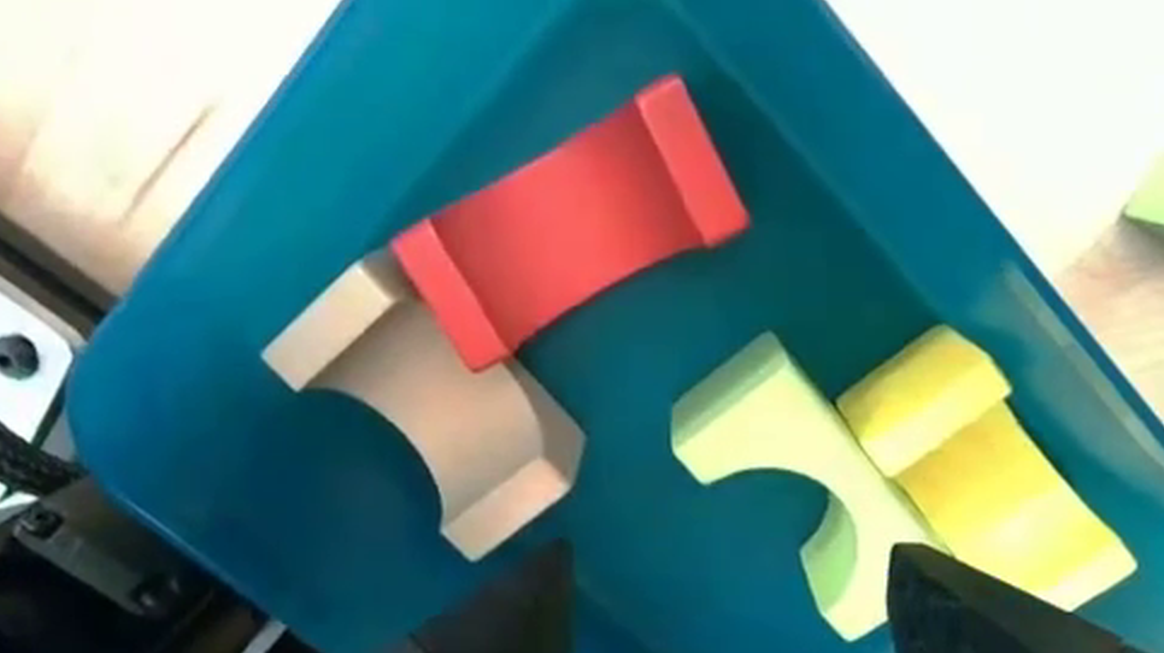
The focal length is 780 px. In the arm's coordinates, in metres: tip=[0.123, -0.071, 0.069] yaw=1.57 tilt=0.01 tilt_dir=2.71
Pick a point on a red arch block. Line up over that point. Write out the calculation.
Red arch block: at (625, 201)
Going straight down, the gripper lands at: (691, 450)
Offset right in the picture ~ -0.013 m
Offset up in the picture ~ 0.048 m
Picture right, in the arm's axes = (cos(yaw), sin(yaw)) = (cos(1.57), sin(1.57)) = (0.001, 1.000)
Picture up, in the arm's axes = (-sin(yaw), cos(yaw)) = (-1.000, 0.001)
Move = offset right * picture right + offset up * picture up = -0.013 * (0.001, 1.000) + 0.048 * (-1.000, 0.001) = (-0.048, -0.013) m
Target = tip + move = (0.123, -0.071) + (-0.048, -0.013) = (0.075, -0.084) m
Length of the move = sqrt((-0.048)**2 + (-0.013)**2) = 0.050 m
Lined up already (within 0.02 m)? 0.050 >= 0.02, so no
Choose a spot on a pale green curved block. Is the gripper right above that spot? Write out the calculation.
Pale green curved block: at (755, 420)
Going straight down, the gripper lands at: (691, 450)
Offset right in the picture ~ 0.013 m
Offset up in the picture ~ 0.007 m
Picture right, in the arm's axes = (cos(yaw), sin(yaw)) = (cos(1.57), sin(1.57)) = (0.001, 1.000)
Picture up, in the arm's axes = (-sin(yaw), cos(yaw)) = (-1.000, 0.001)
Move = offset right * picture right + offset up * picture up = 0.013 * (0.001, 1.000) + 0.007 * (-1.000, 0.001) = (-0.007, 0.013) m
Target = tip + move = (0.123, -0.071) + (-0.007, 0.013) = (0.116, -0.058) m
Length of the move = sqrt((-0.007)**2 + 0.013**2) = 0.015 m
Lined up (within 0.02 m)? 0.015 < 0.02, so yes
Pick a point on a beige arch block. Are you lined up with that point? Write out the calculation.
Beige arch block: at (362, 345)
Going straight down, the gripper lands at: (691, 450)
Offset right in the picture ~ -0.066 m
Offset up in the picture ~ 0.020 m
Picture right, in the arm's axes = (cos(yaw), sin(yaw)) = (cos(1.57), sin(1.57)) = (0.001, 1.000)
Picture up, in the arm's axes = (-sin(yaw), cos(yaw)) = (-1.000, 0.001)
Move = offset right * picture right + offset up * picture up = -0.066 * (0.001, 1.000) + 0.020 * (-1.000, 0.001) = (-0.020, -0.066) m
Target = tip + move = (0.123, -0.071) + (-0.020, -0.066) = (0.103, -0.137) m
Length of the move = sqrt((-0.020)**2 + (-0.066)**2) = 0.069 m
Lined up (within 0.02 m)? 0.069 >= 0.02, so no
